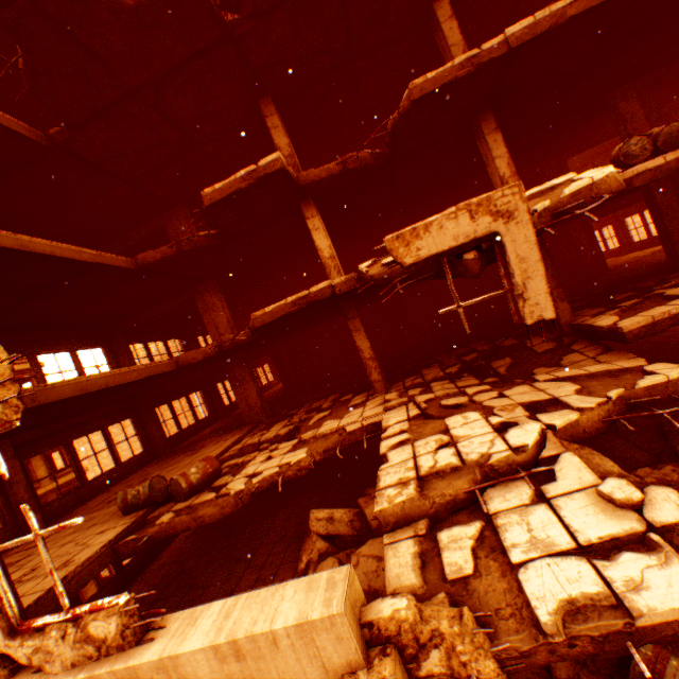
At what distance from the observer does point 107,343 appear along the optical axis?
44.7ft

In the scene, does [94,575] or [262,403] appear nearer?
[94,575]

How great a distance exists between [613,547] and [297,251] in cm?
1293

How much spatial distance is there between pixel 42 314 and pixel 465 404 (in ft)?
38.5

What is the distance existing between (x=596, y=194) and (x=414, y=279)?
3.10m

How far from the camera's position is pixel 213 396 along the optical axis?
18672mm

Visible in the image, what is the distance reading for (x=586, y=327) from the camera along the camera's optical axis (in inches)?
307

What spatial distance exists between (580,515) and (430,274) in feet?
10.8

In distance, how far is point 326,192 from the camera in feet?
30.8

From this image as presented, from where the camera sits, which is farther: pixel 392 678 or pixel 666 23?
pixel 666 23

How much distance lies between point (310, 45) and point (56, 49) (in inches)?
206

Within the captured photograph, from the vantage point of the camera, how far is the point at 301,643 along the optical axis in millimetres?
2426

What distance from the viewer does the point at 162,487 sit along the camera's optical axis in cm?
729

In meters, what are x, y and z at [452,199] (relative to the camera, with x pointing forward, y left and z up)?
(15.51, -5.16, 6.37)

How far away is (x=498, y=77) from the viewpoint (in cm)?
732

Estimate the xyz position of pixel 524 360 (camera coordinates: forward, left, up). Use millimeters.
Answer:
(8484, -4627, -517)

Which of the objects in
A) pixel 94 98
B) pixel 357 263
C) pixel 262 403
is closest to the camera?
pixel 94 98

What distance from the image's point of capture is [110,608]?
2.86 metres

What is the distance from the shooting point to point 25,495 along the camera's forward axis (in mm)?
9016

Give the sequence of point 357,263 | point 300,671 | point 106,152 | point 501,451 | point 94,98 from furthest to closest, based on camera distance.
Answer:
point 357,263
point 106,152
point 94,98
point 501,451
point 300,671

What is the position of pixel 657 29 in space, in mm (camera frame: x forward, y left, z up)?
(7844, -7341, 7170)

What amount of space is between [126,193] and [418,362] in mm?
11208

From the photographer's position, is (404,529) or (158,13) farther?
(158,13)
